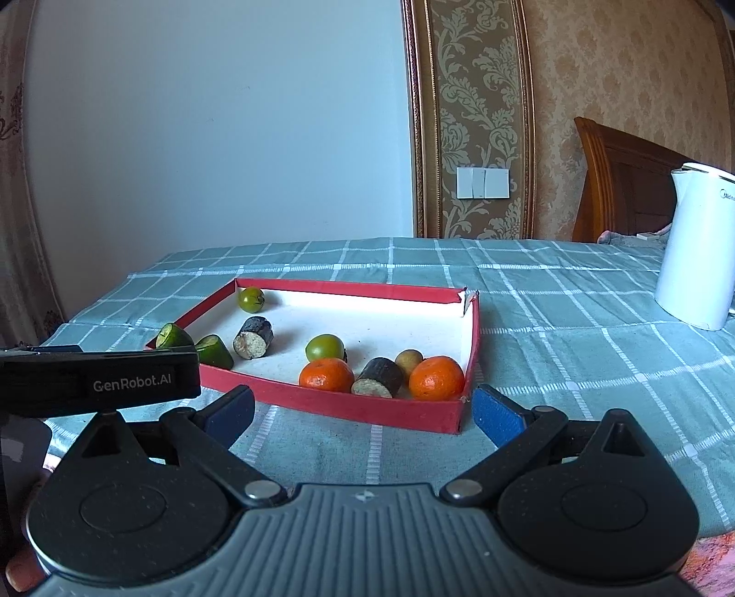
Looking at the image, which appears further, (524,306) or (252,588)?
(524,306)

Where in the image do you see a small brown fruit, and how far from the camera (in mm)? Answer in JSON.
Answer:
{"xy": [408, 361], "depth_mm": 290}

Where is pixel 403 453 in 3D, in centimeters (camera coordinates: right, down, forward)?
(2.9, 10.6, 23.2)

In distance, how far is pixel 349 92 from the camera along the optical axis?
798 millimetres

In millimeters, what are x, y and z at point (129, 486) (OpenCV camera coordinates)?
(-45, 34, 48)

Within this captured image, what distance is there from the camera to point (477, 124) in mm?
836

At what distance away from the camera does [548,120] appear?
0.907 meters

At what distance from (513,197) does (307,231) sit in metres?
0.630

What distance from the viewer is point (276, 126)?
0.819 m

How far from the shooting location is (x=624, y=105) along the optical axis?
91.7 cm

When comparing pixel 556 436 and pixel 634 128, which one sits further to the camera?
pixel 634 128

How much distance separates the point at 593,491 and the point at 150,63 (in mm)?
1168

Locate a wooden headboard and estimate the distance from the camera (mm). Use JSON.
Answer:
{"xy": [619, 184], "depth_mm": 926}

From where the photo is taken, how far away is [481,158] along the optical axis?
88.0cm

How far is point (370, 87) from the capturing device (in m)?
0.795

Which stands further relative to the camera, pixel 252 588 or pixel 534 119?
pixel 534 119

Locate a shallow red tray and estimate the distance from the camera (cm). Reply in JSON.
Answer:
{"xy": [330, 404], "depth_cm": 25.8}

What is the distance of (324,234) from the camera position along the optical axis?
37.88 inches

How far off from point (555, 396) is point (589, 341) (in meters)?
0.121

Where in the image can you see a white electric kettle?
(695, 248)

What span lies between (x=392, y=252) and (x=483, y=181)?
18.46 inches
